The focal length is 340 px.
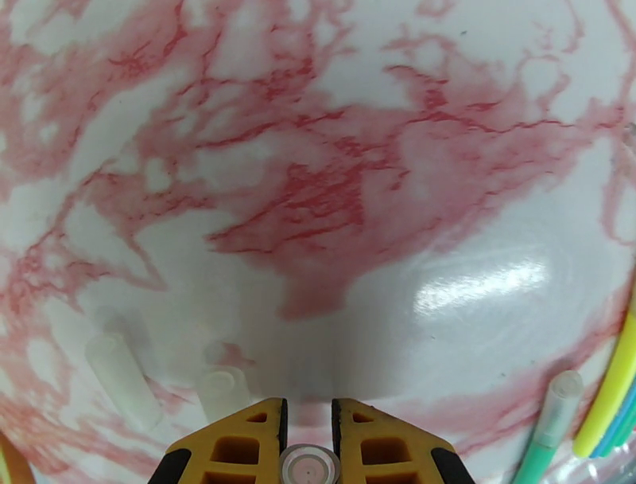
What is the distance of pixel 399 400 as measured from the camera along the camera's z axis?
9.6 cm

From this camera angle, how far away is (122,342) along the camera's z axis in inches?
3.70

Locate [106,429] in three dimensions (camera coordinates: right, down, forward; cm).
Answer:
(-9.9, 8.8, 12.0)

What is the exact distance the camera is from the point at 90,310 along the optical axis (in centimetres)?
9.0

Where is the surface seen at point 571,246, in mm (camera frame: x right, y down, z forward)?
(73, 0, 73)

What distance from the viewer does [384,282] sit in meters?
0.08

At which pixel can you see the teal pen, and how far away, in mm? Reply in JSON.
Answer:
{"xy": [541, 445], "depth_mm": 94}

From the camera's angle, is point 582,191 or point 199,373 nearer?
point 582,191

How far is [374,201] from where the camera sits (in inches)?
2.85

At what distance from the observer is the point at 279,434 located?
70 mm

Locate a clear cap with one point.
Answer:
[308, 466]

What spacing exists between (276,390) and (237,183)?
6.2 cm

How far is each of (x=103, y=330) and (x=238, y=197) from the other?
0.07 meters

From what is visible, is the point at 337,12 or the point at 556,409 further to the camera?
the point at 556,409

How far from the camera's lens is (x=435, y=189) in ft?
0.23

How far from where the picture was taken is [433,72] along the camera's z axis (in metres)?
0.06

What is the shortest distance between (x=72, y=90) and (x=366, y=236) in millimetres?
86

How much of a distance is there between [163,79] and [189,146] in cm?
1.8
